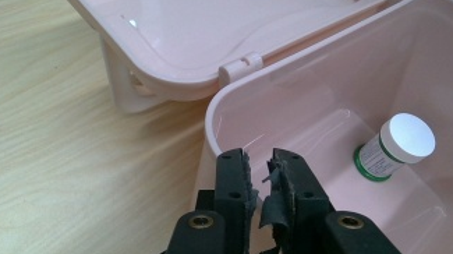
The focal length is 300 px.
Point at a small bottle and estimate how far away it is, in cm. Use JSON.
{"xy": [403, 143], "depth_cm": 23.5}
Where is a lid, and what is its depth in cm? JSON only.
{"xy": [177, 34], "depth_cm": 18.4}
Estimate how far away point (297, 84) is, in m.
0.178
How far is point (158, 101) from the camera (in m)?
0.243
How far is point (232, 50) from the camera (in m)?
0.177
